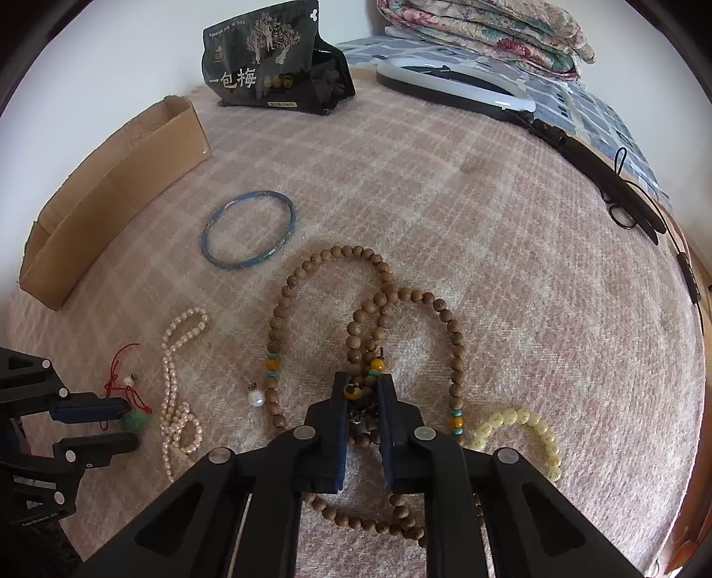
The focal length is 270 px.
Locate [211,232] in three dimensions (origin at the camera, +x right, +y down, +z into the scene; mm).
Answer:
(-106, -56, 173)

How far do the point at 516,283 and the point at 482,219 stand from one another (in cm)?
5.3

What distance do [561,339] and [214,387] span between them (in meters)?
0.197

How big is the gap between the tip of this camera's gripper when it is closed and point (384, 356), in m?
0.018

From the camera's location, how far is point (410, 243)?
0.159m

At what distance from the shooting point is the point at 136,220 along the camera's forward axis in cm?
19.2

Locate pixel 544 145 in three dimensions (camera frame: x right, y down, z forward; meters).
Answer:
(0.220, -0.193, 0.224)

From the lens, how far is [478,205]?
0.174 meters

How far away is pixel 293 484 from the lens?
2.35 inches

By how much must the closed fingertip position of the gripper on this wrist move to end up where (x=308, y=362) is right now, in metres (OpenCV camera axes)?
(-0.025, -0.010, 0.002)

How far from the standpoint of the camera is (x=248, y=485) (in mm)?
65

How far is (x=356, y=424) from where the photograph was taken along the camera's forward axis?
116 mm

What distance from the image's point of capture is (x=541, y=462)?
3.97 inches

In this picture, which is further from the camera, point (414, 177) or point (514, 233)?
point (414, 177)

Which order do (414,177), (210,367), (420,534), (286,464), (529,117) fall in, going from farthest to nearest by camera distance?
1. (529,117)
2. (414,177)
3. (210,367)
4. (420,534)
5. (286,464)

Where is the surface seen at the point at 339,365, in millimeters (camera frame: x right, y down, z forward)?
(-9, 27, 130)

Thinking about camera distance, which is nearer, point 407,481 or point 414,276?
point 407,481

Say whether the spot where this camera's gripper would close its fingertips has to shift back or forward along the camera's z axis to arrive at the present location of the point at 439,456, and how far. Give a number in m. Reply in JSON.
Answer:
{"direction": "back", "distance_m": 0.061}

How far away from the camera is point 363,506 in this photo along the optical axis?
10.1cm

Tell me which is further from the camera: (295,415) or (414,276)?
(414,276)

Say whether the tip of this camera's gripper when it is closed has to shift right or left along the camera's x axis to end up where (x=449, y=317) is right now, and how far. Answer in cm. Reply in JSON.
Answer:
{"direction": "right", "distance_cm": 4.6}

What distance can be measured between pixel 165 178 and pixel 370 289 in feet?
0.756

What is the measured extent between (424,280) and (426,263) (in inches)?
0.47

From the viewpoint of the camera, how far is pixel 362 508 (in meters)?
0.101

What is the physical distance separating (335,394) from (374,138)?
0.219 meters

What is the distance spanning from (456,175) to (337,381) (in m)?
0.179

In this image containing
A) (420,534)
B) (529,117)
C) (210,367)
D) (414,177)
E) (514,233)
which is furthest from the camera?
(529,117)
